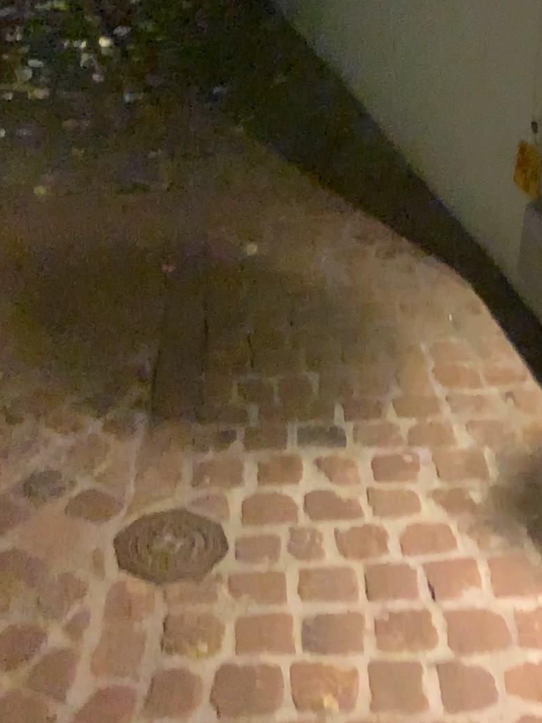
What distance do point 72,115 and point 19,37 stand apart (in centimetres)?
90

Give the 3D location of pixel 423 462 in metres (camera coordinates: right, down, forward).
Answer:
(0.30, 0.20, 2.14)

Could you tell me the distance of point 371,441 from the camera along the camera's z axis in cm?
220

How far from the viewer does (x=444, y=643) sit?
1721mm

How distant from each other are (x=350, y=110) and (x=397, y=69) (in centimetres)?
41

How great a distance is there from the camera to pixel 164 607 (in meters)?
1.80

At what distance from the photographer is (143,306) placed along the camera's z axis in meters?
2.64

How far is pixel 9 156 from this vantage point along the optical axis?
3385 mm

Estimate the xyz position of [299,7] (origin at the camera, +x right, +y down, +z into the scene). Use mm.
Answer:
(121, -1502, 4683)

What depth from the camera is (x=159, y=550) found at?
1916 mm

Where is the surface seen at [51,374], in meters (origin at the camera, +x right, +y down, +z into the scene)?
(-0.46, 0.03, 2.36)

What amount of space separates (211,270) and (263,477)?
0.87 m

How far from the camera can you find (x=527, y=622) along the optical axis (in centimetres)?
176

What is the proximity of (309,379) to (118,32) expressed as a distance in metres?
2.75

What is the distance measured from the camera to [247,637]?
174 cm

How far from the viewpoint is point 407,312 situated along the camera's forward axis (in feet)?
8.66
